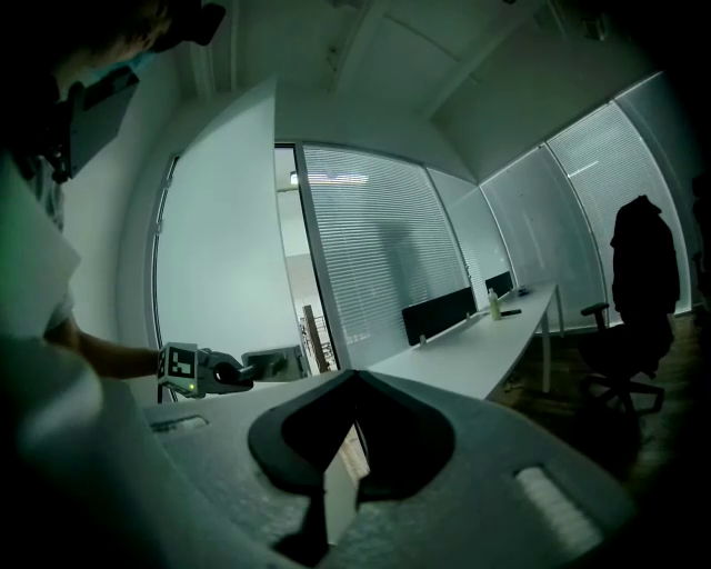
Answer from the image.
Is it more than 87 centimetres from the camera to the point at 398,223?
yes
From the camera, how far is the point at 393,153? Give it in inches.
50.1 inches, roughly.
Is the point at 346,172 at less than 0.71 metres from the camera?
no
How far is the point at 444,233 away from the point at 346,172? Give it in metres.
Roughly 0.946 metres.
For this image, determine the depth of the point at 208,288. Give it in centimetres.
The point at 208,288 sits about 63.9 centimetres away.
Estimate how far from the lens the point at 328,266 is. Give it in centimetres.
About 88.6 centimetres from the camera.
